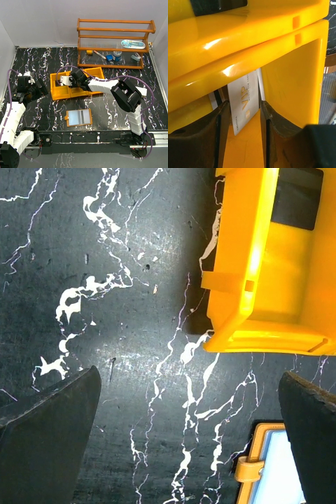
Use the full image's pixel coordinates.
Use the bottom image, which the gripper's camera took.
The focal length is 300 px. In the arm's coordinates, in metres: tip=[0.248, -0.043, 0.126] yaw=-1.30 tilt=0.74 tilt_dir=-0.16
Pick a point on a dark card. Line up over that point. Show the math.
Dark card: pixel (296, 199)
Where the gripper would land: (140, 333)
Gap right in the image ≈ 0.144 m
Gap up in the image ≈ 0.116 m
Image right, in the arm's axes = (cos(yaw), sin(yaw)) = (cos(-1.30), sin(-1.30)) = (0.267, -0.964)
Image up, in the arm's axes = (-sin(yaw), cos(yaw)) = (0.964, 0.267)
Move = gap right · image right + gap up · image up = 0.144 · (0.267, -0.964) + 0.116 · (0.964, 0.267) = (0.150, -0.108) m
Goal = tip + move = (0.248, -0.043) + (0.150, -0.108) = (0.398, -0.151) m
Distance to move = √(0.150² + (-0.108)²) = 0.185 m
Already lined up (within 0.02 m)? 0.185 ≥ 0.02, so no
